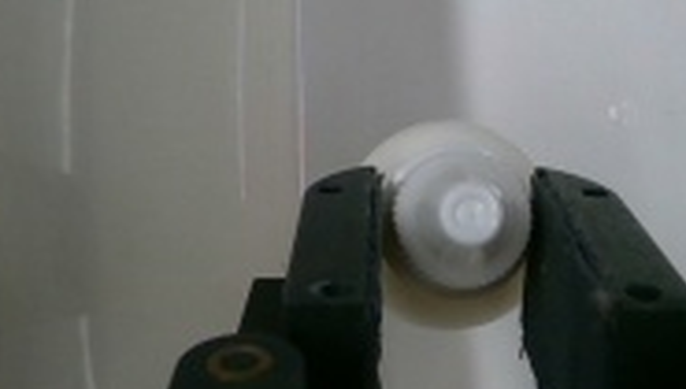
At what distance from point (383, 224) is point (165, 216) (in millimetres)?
102

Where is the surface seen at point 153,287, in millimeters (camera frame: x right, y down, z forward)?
(-45, 22, 196)

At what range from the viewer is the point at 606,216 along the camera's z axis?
9.0 cm

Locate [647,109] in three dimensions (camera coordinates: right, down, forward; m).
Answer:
(0.070, -0.020, 0.183)

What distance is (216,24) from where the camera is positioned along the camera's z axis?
0.20 metres

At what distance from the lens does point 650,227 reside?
7.15 inches

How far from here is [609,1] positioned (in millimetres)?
185

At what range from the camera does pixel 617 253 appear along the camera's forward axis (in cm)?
8.2

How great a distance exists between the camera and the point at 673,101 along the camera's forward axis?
182mm

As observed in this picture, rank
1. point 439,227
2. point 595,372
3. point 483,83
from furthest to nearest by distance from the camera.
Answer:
point 483,83, point 439,227, point 595,372

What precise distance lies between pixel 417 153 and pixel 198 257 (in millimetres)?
101

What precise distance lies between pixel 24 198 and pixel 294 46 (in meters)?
0.08

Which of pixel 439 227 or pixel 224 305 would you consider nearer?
pixel 439 227

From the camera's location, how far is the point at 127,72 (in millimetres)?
199

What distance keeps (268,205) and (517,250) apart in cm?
9.8

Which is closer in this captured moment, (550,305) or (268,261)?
(550,305)

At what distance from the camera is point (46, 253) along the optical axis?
20.0cm

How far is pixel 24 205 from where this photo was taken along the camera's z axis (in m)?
0.20

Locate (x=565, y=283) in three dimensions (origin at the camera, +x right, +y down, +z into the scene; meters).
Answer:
(0.024, 0.010, 0.087)

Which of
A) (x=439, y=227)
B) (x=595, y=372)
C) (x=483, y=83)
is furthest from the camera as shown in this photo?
(x=483, y=83)

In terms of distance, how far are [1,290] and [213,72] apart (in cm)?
7.4

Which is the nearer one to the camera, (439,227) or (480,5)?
(439,227)
